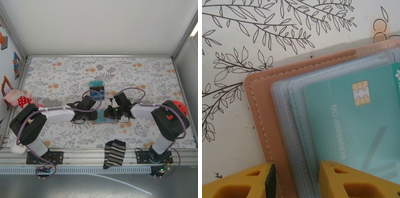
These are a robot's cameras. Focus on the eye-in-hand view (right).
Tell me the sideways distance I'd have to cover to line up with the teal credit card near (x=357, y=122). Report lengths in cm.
Right: 2.9 cm.
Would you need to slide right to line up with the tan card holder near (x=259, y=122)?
No.
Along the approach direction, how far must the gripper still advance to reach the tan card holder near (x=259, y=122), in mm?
12 mm.
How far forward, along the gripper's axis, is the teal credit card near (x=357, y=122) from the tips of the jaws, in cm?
1.4 cm.
